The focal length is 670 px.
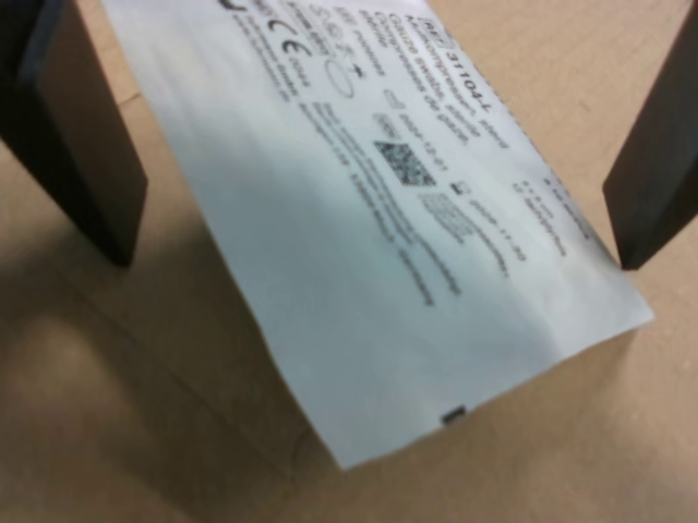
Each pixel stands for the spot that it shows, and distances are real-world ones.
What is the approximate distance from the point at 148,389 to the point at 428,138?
57mm

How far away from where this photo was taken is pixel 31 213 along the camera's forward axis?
0.116 meters

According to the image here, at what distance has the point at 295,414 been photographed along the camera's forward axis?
103 mm

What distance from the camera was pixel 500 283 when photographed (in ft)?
0.297

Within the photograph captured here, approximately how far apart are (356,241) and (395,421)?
2.2 centimetres

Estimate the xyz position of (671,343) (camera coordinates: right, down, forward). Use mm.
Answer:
(60, 16, 129)

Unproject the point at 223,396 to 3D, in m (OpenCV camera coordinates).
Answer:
(-0.019, 0.021, 0.102)

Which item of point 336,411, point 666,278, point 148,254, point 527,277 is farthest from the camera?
point 666,278

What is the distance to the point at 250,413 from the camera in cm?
10.1

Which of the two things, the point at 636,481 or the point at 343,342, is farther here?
the point at 636,481

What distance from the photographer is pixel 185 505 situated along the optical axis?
9.1 cm

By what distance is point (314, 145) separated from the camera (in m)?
0.088

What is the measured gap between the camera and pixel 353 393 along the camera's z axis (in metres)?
0.074

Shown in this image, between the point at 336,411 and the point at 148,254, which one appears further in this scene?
the point at 148,254

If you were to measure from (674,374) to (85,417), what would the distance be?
10.0 cm

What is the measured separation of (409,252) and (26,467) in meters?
0.058

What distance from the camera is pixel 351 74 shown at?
10.1 centimetres

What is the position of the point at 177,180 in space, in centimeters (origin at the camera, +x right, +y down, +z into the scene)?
(-3.3, -1.5, 12.8)

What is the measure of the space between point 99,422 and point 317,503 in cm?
3.3

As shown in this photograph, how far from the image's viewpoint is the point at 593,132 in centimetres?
16.7

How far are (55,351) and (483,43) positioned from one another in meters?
0.134

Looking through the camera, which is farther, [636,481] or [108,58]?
[108,58]

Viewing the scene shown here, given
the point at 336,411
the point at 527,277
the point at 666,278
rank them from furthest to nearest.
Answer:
the point at 666,278 > the point at 527,277 > the point at 336,411
